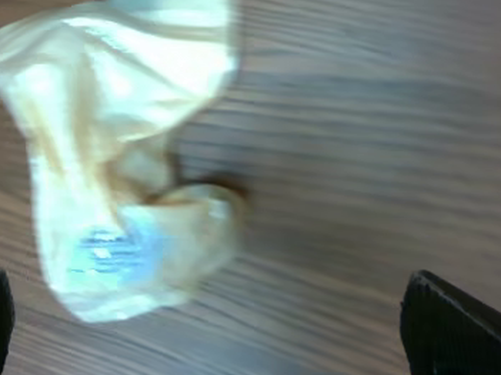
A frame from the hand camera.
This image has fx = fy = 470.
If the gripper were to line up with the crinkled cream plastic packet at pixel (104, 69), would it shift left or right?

Left

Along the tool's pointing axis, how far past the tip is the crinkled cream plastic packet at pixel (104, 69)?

About 157 mm

